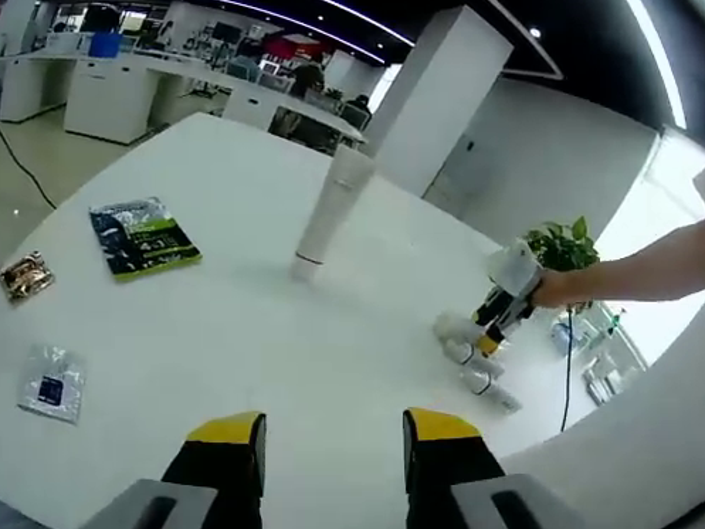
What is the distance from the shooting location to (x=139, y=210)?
338 mm

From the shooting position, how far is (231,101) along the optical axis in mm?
1939

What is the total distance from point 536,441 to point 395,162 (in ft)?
9.095

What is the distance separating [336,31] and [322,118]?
13.726ft

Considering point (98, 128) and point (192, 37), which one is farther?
point (192, 37)

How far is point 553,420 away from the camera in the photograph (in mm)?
439

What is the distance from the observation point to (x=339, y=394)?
28.5cm

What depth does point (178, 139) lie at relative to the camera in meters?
0.607

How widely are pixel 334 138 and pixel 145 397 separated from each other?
141.35 inches

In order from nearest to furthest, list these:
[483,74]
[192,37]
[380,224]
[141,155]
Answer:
[141,155], [380,224], [483,74], [192,37]

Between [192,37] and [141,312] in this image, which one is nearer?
[141,312]

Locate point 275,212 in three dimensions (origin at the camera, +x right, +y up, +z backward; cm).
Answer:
(-14.0, 9.7, -53.3)

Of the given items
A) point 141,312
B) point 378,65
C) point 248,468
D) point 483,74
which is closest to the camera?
point 248,468

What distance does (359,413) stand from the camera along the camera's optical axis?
27.7cm

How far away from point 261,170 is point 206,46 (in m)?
5.781

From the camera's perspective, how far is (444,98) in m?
2.470

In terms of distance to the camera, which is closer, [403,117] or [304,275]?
[304,275]

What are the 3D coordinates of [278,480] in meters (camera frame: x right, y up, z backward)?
(-0.054, -0.167, -0.183)

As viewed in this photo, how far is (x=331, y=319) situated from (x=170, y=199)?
1.029 feet

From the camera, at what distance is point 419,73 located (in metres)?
2.374

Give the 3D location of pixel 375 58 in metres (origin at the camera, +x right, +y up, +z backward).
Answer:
(0.548, 4.237, -5.117)

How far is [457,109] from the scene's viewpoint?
100.33 inches

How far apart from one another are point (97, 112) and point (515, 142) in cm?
419.1
